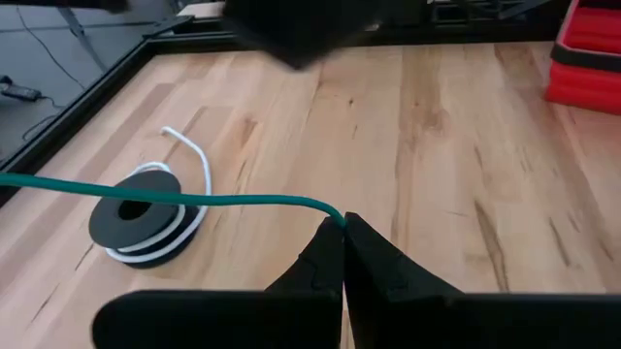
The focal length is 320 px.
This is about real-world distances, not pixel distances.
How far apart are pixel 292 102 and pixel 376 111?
0.091m

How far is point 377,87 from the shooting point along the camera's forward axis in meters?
0.331

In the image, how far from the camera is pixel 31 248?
258 millimetres

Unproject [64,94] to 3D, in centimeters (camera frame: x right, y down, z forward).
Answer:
(-163.4, -54.7, 204.3)

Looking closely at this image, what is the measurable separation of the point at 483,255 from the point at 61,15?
4.088m

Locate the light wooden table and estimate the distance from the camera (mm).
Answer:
(438, 145), 266 mm

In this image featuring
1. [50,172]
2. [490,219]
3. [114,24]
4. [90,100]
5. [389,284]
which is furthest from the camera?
[114,24]

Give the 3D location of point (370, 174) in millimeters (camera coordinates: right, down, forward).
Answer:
(47, -3, 257)

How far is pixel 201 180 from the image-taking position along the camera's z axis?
0.281 m

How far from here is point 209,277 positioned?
217 mm

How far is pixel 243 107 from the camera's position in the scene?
1.132 feet

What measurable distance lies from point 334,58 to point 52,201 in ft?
1.084

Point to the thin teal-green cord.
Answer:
[194,200]

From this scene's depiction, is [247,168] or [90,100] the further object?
[90,100]

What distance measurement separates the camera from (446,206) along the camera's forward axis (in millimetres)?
227

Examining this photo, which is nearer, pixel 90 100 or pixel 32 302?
pixel 32 302

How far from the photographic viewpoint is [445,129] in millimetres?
276

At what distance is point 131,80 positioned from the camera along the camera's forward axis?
0.425m

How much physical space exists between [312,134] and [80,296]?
0.730 ft
